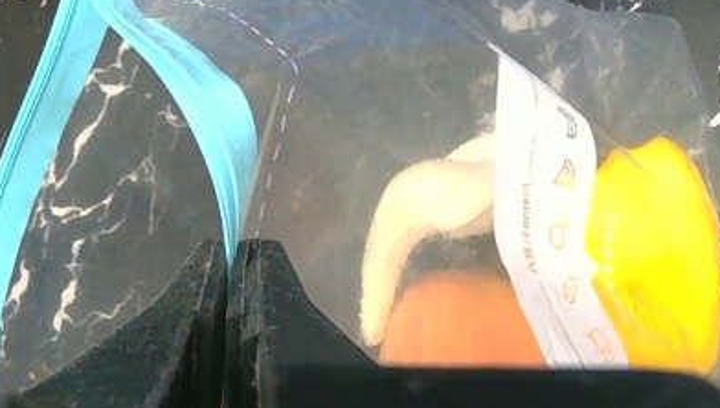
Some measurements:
Along the camera's viewing axis, pixel (586, 30) is 0.362 metres out.
As far as I can tell, pixel (223, 318) is 0.129 metres from the camera.
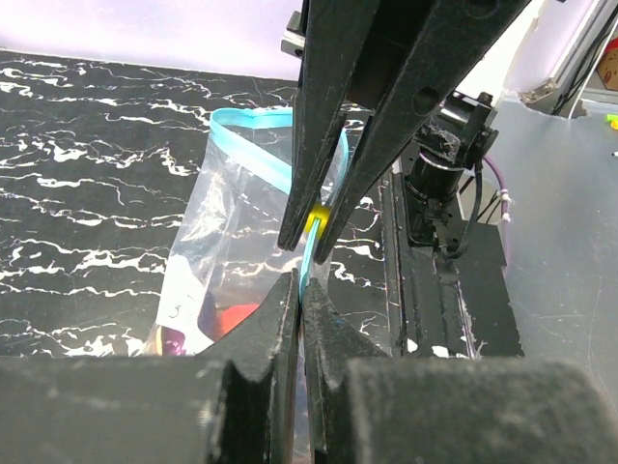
Along the camera's viewing axis, pixel (542, 187) is 0.583 metres out.
As far as I can tell, pixel (96, 368) is 0.033 metres from the camera.
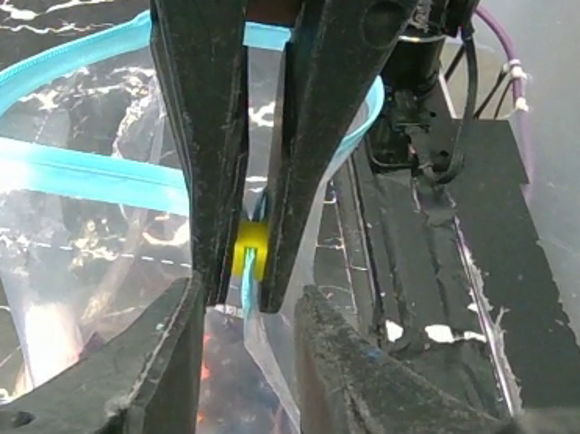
Along the camera's viewing axis, pixel (138, 384) is 0.089 metres out.
As far as I can tell, pixel (257, 295) is 0.165 metres from the camera.
